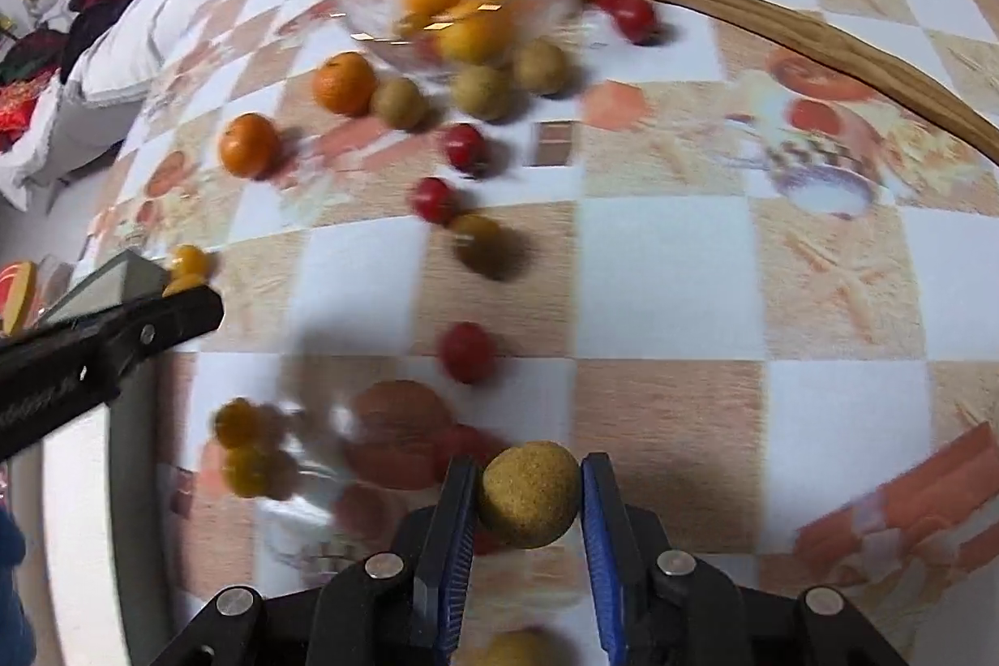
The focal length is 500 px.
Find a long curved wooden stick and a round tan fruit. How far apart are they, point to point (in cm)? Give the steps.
Long curved wooden stick: pixel (896, 68), depth ~ 15.8 cm
Round tan fruit: pixel (529, 494), depth ~ 10.6 cm
Gap in the image plane ~ 23.6 cm
Depth gap = 15.8 - 10.6 = 5.2 cm
Distance = sqrt(gap in the image plane**2 + depth gap**2) = sqrt(23.6**2 + 5.2**2) = 24.2 cm
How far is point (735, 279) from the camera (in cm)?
16.6
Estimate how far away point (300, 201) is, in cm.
23.5
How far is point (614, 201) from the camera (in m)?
0.187
